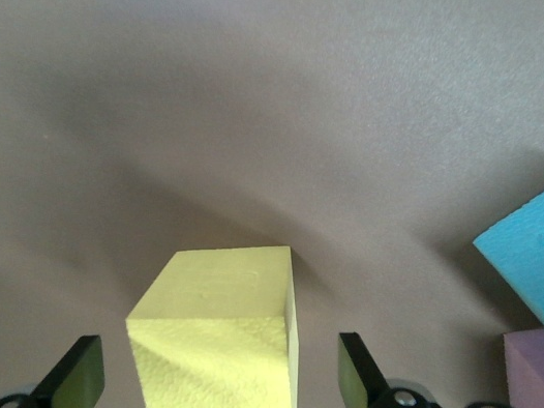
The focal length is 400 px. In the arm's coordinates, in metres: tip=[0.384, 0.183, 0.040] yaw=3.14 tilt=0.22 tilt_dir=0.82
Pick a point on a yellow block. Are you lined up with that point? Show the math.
Yellow block: at (214, 332)
Spot straight below the gripper: (221, 340)
Offset right in the image: about 0.004 m
Offset up in the image: about 0.022 m
Image right, in the arm's axes = (cos(yaw), sin(yaw)) = (cos(3.14), sin(3.14)) = (-1.000, 0.002)
Image up, in the arm's axes = (-sin(yaw), cos(yaw)) = (-0.002, -1.000)
Move = offset right * image right + offset up * image up = 0.004 * (-1.000, 0.002) + 0.022 * (-0.002, -1.000) = (-0.004, -0.022) m
New position = tip + move = (0.384, 0.183) + (-0.004, -0.022) = (0.380, 0.161) m
Length of the move = sqrt((-0.004)^2 + (-0.022)^2) = 0.022 m
Lined up (within 0.02 m)? 0.022 >= 0.02, so no
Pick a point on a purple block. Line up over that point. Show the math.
Purple block: at (540, 363)
Spot straight below the gripper: (221, 340)
Offset right in the image: about 0.136 m
Offset up in the image: about -0.018 m
Image right, in the arm's axes = (cos(yaw), sin(yaw)) = (cos(3.14), sin(3.14)) = (-1.000, 0.002)
Image up, in the arm's axes = (-sin(yaw), cos(yaw)) = (-0.002, -1.000)
Move = offset right * image right + offset up * image up = 0.136 * (-1.000, 0.002) + (-0.018) * (-0.002, -1.000) = (-0.136, 0.018) m
New position = tip + move = (0.384, 0.183) + (-0.136, 0.018) = (0.248, 0.201) m
Length of the move = sqrt((-0.136)^2 + 0.018^2) = 0.137 m
Lined up to begin with (within 0.02 m)? 0.137 >= 0.02, so no
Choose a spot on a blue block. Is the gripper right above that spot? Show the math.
Blue block: at (531, 244)
Spot straight below the gripper: (221, 340)
Offset right in the image: about 0.121 m
Offset up in the image: about 0.039 m
Image right, in the arm's axes = (cos(yaw), sin(yaw)) = (cos(3.14), sin(3.14)) = (-1.000, 0.002)
Image up, in the arm's axes = (-sin(yaw), cos(yaw)) = (-0.002, -1.000)
Move = offset right * image right + offset up * image up = 0.121 * (-1.000, 0.002) + 0.039 * (-0.002, -1.000) = (-0.121, -0.039) m
New position = tip + move = (0.384, 0.183) + (-0.121, -0.039) = (0.263, 0.144) m
Length of the move = sqrt((-0.121)^2 + (-0.039)^2) = 0.127 m
Lined up (within 0.02 m)? 0.127 >= 0.02, so no
